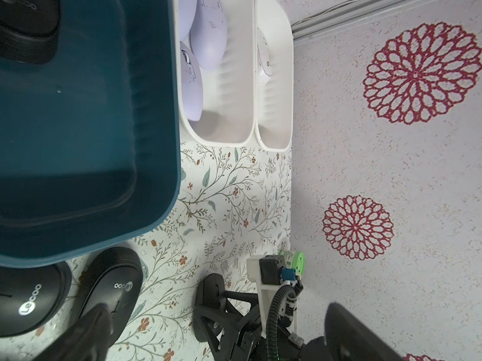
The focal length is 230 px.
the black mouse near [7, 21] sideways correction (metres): left 0.144
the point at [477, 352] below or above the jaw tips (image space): below
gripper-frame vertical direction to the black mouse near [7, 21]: up
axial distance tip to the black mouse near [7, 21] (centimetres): 12.1
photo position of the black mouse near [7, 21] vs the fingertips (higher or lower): higher
